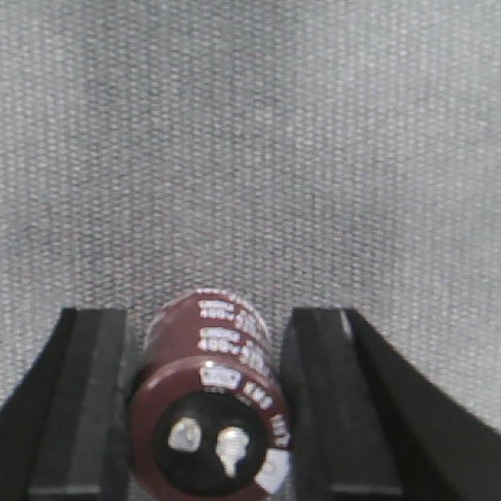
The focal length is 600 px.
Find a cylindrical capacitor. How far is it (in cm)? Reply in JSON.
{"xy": [209, 409], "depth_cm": 9.5}
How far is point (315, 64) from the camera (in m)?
0.130
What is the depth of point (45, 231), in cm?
13.3
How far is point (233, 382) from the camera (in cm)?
9.6
